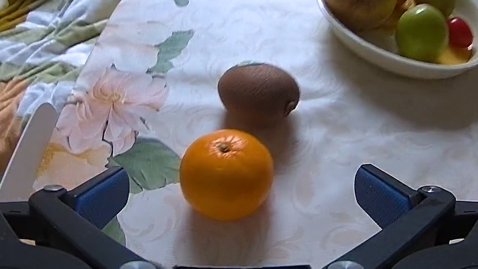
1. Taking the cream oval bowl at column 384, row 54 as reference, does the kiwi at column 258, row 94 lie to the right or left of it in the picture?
left
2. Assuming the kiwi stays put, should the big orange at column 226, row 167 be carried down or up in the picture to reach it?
up
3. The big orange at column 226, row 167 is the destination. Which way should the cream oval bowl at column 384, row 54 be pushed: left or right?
left
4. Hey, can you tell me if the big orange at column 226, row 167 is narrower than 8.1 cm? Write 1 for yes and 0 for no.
1
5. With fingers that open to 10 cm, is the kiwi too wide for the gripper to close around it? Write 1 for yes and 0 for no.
0
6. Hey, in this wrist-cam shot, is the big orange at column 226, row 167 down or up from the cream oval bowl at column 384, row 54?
down
